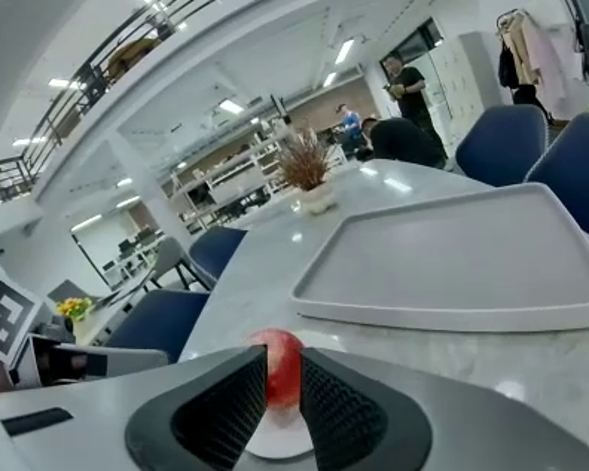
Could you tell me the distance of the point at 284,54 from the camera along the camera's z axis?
3.334m

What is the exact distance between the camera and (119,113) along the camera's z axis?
2.186m

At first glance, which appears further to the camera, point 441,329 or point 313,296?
point 313,296

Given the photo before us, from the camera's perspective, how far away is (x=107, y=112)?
214.4 cm

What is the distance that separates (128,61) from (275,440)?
4.050 m

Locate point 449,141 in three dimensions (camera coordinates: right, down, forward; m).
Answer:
(3.030, -1.813, 3.755)

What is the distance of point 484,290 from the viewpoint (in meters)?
0.204

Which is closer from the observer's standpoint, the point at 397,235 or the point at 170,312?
the point at 397,235

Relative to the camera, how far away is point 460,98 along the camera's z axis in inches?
112.92

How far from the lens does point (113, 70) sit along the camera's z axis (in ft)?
7.225

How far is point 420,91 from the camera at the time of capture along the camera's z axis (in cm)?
232.0

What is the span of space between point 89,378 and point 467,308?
359mm

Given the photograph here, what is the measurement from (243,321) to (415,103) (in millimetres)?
3058

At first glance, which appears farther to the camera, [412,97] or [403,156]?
[412,97]

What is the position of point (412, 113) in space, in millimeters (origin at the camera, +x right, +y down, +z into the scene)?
(1447, -1475, 2394)

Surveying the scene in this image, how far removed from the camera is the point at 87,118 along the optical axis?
82.09 inches

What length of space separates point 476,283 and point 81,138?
399.1cm

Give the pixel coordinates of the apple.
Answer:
[281, 364]
